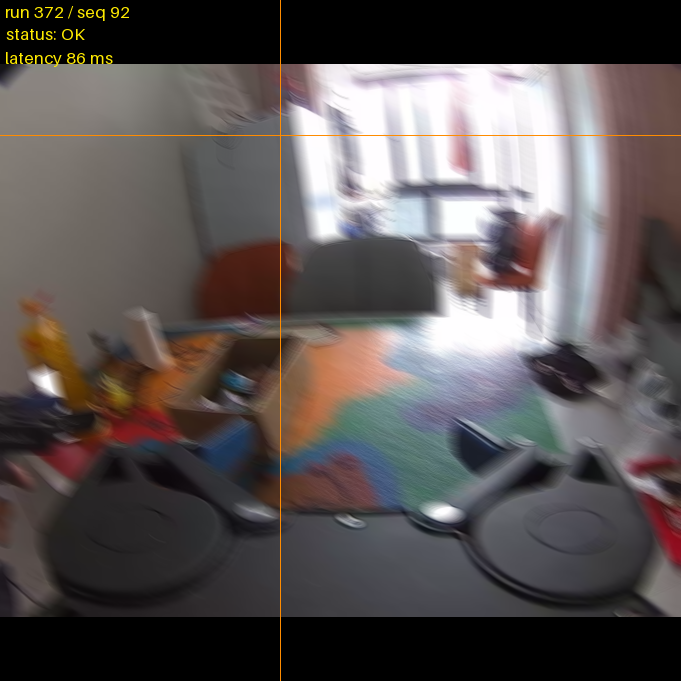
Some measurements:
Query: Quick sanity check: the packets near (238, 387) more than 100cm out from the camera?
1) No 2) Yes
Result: 1
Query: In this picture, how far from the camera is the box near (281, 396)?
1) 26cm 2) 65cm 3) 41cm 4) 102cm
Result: 3
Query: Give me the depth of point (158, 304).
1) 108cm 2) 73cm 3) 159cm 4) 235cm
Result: 1
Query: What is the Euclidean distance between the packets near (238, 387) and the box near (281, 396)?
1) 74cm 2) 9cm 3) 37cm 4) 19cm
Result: 2
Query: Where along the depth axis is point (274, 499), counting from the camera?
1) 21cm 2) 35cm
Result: 2
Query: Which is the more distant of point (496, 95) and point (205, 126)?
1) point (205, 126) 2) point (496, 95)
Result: 2
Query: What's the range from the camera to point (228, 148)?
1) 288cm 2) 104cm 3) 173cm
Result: 2
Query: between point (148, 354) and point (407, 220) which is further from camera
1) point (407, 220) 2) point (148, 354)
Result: 1
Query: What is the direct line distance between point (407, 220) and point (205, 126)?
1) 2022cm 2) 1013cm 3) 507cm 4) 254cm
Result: 4
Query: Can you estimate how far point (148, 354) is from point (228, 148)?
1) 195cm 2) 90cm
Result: 2
